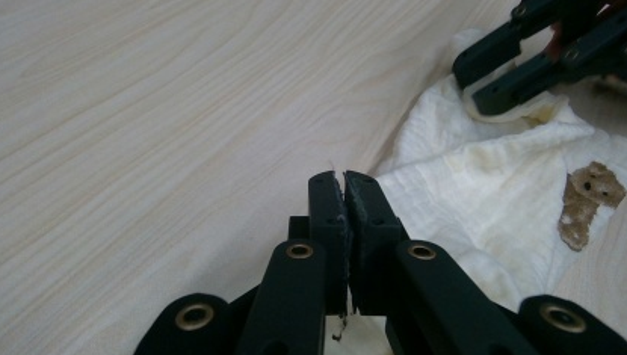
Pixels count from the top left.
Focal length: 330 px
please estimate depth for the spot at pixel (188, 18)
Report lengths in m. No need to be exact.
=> 0.25m
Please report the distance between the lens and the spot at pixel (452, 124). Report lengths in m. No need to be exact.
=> 0.21m
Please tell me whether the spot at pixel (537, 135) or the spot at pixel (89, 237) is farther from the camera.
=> the spot at pixel (537, 135)
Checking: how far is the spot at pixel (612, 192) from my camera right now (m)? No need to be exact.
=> 0.20m
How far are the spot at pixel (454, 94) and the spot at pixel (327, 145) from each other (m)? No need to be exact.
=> 0.10m
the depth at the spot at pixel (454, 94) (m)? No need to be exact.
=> 0.22m
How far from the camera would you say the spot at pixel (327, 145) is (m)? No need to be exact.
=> 0.20m
